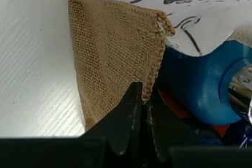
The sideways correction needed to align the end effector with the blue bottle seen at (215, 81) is 3.4 cm to the right.
